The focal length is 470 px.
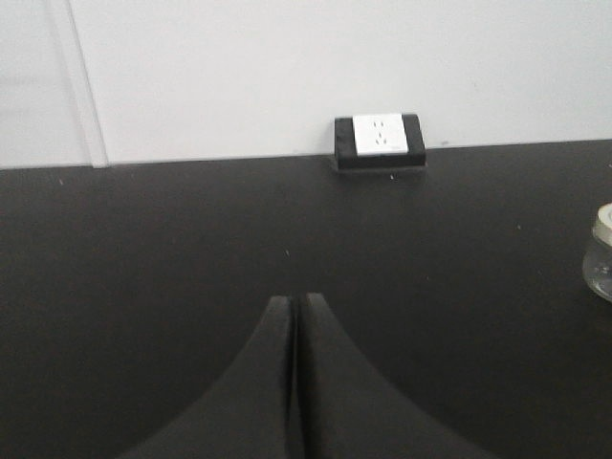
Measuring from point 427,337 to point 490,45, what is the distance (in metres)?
0.57

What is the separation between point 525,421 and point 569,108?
0.68m

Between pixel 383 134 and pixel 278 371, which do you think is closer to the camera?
pixel 278 371

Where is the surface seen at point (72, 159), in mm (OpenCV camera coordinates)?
(-408, -89, 864)

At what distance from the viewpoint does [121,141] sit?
2.793ft

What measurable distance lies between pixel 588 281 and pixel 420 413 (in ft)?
1.60

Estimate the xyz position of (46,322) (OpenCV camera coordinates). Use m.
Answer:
(-0.245, 0.113, 0.465)

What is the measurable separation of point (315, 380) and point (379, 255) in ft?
1.57

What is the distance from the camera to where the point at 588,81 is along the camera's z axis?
820 millimetres

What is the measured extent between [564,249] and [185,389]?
17.37 inches

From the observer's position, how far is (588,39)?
78.6cm

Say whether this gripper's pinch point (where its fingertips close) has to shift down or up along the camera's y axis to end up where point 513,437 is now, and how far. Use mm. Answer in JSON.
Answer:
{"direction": "down", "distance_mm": 131}

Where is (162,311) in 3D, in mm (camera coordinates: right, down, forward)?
(-134, 104, 474)

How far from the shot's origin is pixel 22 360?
41.9 centimetres

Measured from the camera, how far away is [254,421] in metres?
0.07

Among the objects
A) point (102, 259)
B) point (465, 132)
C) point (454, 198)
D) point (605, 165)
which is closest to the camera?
point (102, 259)

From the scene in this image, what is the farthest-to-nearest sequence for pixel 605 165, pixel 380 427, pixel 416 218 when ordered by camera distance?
1. pixel 605 165
2. pixel 416 218
3. pixel 380 427

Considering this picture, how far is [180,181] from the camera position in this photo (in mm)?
779

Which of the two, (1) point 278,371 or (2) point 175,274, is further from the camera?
(2) point 175,274

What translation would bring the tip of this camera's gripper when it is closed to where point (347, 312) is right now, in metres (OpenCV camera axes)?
(0.051, 0.072, 0.339)

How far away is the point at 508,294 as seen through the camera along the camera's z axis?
0.47 metres

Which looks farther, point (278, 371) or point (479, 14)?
point (479, 14)

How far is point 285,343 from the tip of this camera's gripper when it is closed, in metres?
0.03

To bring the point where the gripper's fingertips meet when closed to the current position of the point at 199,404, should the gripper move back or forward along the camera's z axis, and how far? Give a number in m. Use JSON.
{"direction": "back", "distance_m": 0.051}

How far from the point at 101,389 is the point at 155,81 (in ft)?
1.84

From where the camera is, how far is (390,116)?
0.83 meters

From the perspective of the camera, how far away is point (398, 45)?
0.79 m
